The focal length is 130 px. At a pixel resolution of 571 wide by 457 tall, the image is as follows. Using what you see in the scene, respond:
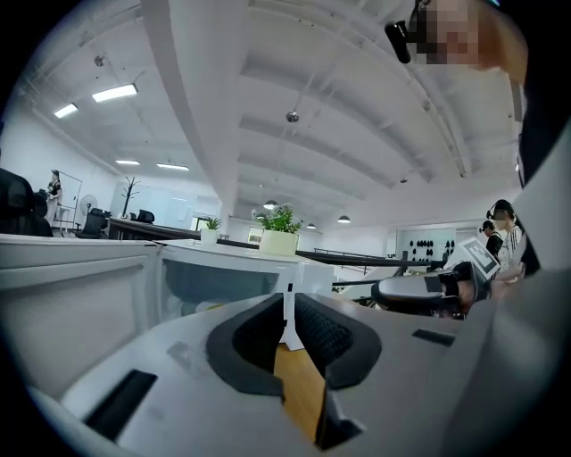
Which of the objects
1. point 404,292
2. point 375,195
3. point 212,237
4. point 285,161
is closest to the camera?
point 404,292

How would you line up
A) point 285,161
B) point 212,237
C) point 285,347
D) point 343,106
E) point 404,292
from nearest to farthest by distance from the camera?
point 404,292
point 285,347
point 212,237
point 343,106
point 285,161

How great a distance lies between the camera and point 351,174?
13.364 ft

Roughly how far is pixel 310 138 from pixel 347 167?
1.50 meters

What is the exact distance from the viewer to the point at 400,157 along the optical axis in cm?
253.1

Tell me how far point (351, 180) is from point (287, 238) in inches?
193.19

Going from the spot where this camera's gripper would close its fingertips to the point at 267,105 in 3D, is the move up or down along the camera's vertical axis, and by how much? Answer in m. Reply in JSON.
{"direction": "up", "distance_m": 2.529}

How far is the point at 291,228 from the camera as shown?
0.45 meters

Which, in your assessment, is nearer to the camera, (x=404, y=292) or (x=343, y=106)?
(x=404, y=292)

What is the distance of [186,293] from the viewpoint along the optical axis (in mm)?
378

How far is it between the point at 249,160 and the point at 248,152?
314mm

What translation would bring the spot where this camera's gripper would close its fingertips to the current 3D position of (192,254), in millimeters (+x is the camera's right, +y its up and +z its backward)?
(-205, -3, -130)

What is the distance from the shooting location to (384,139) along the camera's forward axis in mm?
2222

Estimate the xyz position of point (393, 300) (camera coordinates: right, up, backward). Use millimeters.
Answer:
(116, -80, -114)

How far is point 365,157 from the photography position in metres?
3.22

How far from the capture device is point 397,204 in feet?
14.46

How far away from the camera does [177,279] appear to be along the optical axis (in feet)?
1.10

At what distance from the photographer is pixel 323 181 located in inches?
188.07

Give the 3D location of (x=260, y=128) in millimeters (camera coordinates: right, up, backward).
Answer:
(-671, 2366, -2775)

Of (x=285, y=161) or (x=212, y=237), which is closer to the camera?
(x=212, y=237)

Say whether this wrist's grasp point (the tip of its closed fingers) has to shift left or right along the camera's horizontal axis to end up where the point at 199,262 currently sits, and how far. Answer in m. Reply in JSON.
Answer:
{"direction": "left", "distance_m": 0.192}

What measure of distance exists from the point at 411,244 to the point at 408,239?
0.25 meters

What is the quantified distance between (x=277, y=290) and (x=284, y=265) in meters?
0.06

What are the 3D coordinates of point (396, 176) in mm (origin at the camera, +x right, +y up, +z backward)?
(3542, 1677, -3548)

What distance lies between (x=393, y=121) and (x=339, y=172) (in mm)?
2348

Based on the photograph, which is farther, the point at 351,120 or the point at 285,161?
the point at 285,161

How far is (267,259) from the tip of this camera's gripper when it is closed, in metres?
0.19
